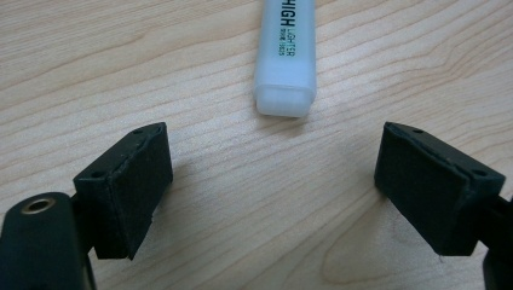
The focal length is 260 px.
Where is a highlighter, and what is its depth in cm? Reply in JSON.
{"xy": [286, 74], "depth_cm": 10.5}
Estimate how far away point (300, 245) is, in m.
0.093
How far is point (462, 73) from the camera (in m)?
0.125
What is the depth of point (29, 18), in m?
0.135
